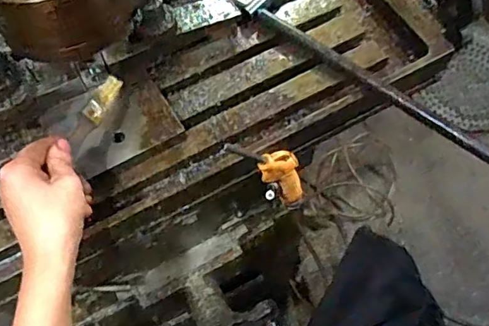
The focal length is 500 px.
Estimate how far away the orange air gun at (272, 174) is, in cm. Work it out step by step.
Endpoints: (230, 143), (297, 205)
Physical span ≈ 10.5 cm
Span in pixels = √((297 − 230)² + (205 − 143)²) = 91 px
Distance = focal length × physical span / span in pixels = 500 × 10.5 / 91 = 57.7 cm
